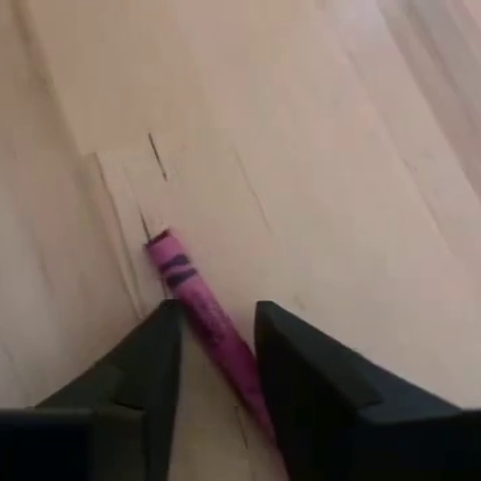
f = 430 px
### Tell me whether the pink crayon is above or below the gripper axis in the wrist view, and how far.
Up 0.2 cm

